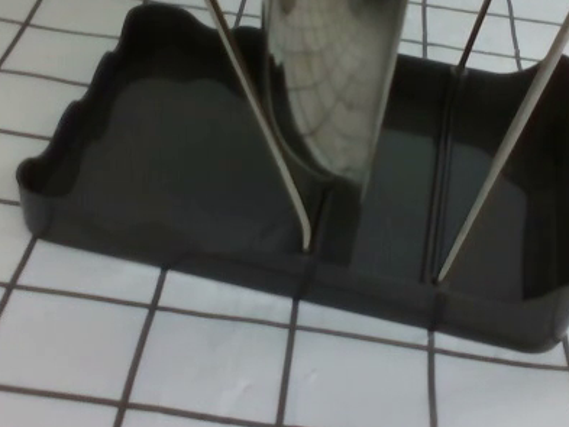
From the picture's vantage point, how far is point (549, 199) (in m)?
0.370

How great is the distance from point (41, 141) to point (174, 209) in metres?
0.066

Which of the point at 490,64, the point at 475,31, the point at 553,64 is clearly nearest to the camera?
the point at 553,64

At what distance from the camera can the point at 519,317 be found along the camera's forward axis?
0.303 meters

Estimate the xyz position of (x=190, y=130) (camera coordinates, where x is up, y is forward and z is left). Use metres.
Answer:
(0.036, 0.382, 0.041)

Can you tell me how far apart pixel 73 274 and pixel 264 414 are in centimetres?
8.8

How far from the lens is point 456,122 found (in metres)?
0.406

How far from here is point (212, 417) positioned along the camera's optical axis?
0.925 feet

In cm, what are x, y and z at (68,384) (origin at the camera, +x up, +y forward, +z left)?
(-5.5, 28.6, 6.9)

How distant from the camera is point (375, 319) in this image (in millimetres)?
317

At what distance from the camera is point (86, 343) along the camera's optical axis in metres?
0.297

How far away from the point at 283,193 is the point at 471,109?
0.107 m

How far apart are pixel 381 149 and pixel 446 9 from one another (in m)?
0.133

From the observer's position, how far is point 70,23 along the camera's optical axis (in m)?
0.431

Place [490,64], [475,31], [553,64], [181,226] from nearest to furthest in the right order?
[553,64] → [181,226] → [475,31] → [490,64]

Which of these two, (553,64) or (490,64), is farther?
(490,64)

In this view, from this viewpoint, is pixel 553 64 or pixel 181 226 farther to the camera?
pixel 181 226

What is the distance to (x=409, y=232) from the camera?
35.3cm

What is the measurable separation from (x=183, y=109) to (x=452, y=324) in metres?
0.158

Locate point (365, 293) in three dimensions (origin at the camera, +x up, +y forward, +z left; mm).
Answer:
(-28, 309, -29)

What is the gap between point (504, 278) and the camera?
0.340 m

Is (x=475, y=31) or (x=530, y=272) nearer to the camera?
(x=530, y=272)

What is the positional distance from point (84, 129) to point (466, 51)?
0.577ft
